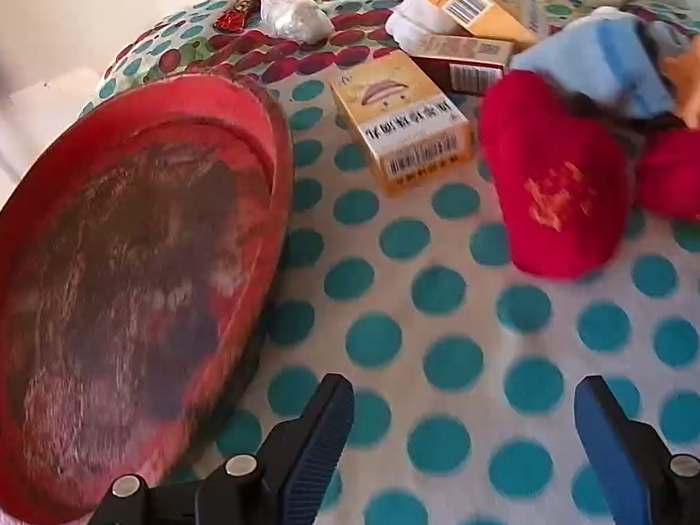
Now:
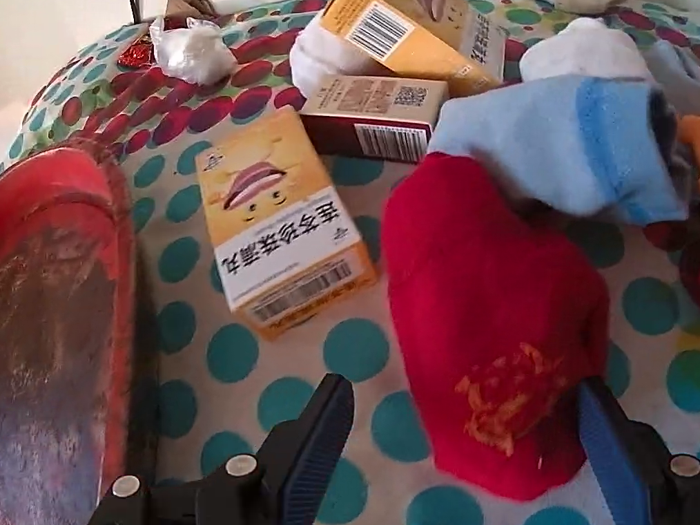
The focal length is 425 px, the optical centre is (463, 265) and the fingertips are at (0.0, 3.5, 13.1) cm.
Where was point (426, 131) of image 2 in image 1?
[501, 69]
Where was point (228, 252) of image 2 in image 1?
[370, 126]
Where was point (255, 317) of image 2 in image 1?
[389, 168]
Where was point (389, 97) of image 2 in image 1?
[474, 48]
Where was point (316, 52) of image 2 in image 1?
[416, 19]
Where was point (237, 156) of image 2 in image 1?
[365, 77]
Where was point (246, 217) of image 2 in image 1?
[382, 108]
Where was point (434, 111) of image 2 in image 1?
[506, 58]
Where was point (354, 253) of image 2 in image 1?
[462, 131]
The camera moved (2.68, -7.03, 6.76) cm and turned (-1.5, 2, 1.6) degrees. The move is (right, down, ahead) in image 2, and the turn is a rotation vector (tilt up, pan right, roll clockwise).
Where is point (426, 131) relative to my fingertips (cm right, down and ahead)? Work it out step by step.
In image 1: (501, 69)
Lens distortion: too large to triangulate
Depth ≈ 16.8 cm
Right of the camera ≈ -1.5 cm
Down from the camera ≈ -5.5 cm
From the fingertips = (right, down, depth) − fingertips = (-1.5, -5.5, 16.8) − (0.0, 3.5, 13.1) = (-1.5, -9.0, 3.7) cm
Would the fingertips close on that exact spot? no
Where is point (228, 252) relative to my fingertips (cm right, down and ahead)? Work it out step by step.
In image 1: (370, 126)
Lens distortion: large, but it mostly cancels out here
Without the rotation = (370, 126) rotated by (1.5, -2, -1.6) degrees = (349, 115)
Disparity in y = 115 − 252 = -137 px
Pixels from centre = 115 − 265 = -150 px
Depth = (focal length × move down − pixels from centre × move ahead) / disparity = (425 × (-7.03) − (-150) × 6.76) / (-137) = (-2987.75 − (-1014)) / (-137) = -1973.75 / (-137) = 14.4 cm
Right of the camera ≈ -8.9 cm
Down from the camera ≈ -0.5 cm
From the fingertips = (right, down, depth) − fingertips = (-8.9, -0.5, 14.4) − (0.0, 3.5, 13.1) = (-8.9, -4.0, 1.3) cm
Would the fingertips close on that exact spot? no
